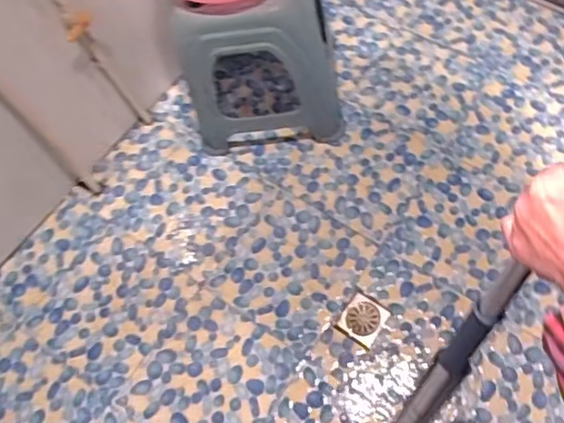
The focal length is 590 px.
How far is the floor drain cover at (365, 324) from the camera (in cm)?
130.5
